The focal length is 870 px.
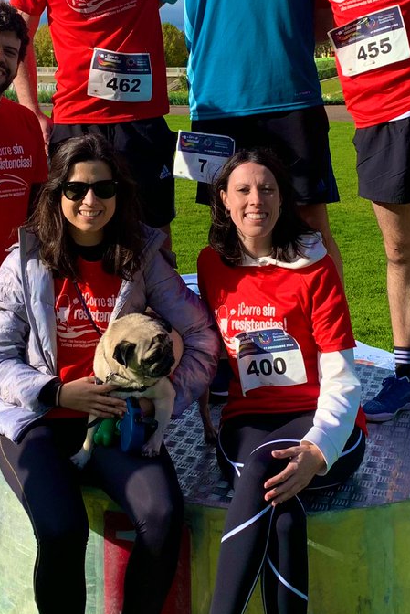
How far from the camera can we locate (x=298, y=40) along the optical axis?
3.58 meters

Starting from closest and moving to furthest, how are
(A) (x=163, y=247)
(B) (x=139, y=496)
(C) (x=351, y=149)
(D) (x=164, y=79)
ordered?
(B) (x=139, y=496) → (A) (x=163, y=247) → (D) (x=164, y=79) → (C) (x=351, y=149)

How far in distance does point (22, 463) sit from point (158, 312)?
66 centimetres

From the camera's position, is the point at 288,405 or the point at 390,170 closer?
the point at 288,405

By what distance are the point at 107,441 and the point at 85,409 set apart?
0.41 feet

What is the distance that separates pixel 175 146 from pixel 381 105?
927mm

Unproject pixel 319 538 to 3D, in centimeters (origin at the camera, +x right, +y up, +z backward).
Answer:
(35, -72, -275)

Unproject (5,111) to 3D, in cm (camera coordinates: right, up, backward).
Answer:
(-80, 78, -347)

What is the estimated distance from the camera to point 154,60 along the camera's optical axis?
381 centimetres

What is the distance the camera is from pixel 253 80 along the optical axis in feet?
11.7

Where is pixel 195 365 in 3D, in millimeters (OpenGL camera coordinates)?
(-30, -192, -2893)

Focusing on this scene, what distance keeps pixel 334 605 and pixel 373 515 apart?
315mm

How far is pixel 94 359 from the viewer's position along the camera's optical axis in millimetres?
2830

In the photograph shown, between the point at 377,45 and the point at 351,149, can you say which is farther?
the point at 351,149

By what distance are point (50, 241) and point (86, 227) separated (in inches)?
5.0

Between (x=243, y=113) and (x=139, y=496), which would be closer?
(x=139, y=496)

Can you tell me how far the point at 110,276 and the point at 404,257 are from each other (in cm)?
147

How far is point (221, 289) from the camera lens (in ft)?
9.92

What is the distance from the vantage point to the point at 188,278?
5347 mm

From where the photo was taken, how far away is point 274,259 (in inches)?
115

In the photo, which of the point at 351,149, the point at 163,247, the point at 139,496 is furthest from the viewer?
the point at 351,149

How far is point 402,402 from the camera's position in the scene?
3691mm

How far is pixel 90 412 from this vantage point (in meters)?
2.75
